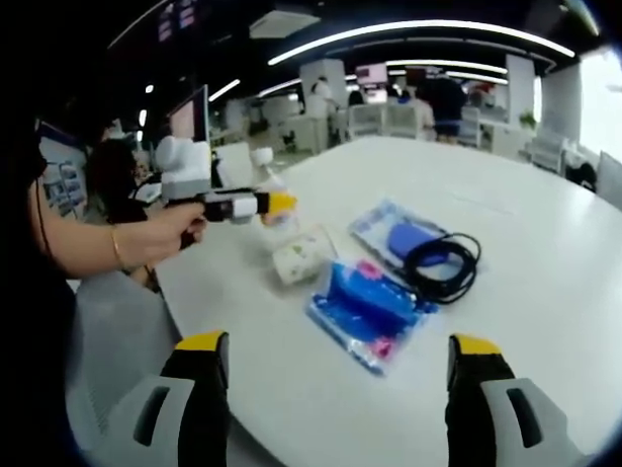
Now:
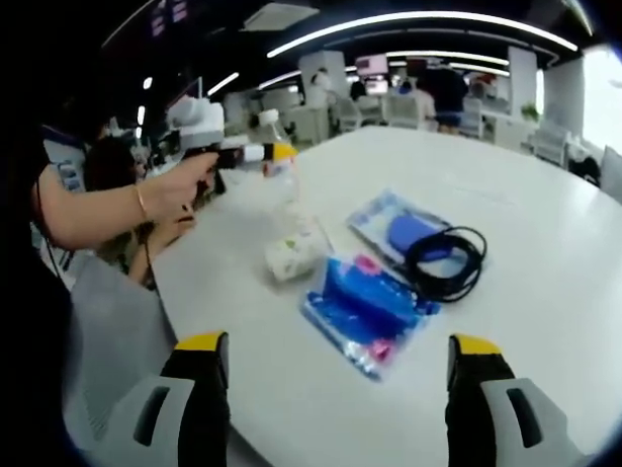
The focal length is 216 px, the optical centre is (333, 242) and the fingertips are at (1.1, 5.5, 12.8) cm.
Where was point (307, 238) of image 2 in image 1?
[313, 244]
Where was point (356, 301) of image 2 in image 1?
[359, 303]
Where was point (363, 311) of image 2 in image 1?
[366, 312]
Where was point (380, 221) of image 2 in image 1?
[381, 228]
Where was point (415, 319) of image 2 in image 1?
[414, 317]
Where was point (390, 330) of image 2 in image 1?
[391, 329]
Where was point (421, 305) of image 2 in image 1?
[420, 306]
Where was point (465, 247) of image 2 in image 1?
[461, 252]
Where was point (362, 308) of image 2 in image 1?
[365, 309]
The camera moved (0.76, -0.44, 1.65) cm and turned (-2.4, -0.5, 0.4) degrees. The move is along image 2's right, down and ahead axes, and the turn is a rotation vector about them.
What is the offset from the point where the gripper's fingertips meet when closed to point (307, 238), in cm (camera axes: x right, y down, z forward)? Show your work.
In image 1: (313, 244)
Lens distortion: small
Without the rotation = (313, 244) rotated by (2.4, 0.5, -0.4) degrees = (315, 235)
Parallax in x = 315 - 307 = 8 px, too small to triangulate
Depth by eye ≈ 25.8 cm
Right of the camera = (x - centre x) * depth / focal length = (307 - 333) * 25.8 / 216 = -3.1 cm
Down from the camera = (y - centre y) * depth / focal length = (238 - 242) * 25.8 / 216 = -0.5 cm
Offset = (right, down, depth) - fingertips = (-3.1, -0.5, 25.8) - (1.1, 5.5, 12.8) = (-4.2, -6.0, 13.0) cm
Between the fingers? no
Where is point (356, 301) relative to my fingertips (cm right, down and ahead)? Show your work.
In image 1: (359, 303)
Lens distortion: small
Without the rotation = (359, 303) rotated by (2.4, 0.5, -0.4) degrees = (361, 293)
Parallax in y = 293 - 301 = -8 px, too small to triangulate
Depth by eye ≈ 21.8 cm
Right of the camera ≈ 2.4 cm
Down from the camera ≈ 6.1 cm
Offset = (right, down, depth) - fingertips = (2.4, 6.1, 21.8) - (1.1, 5.5, 12.8) = (1.3, 0.6, 9.0) cm
Between the fingers? no
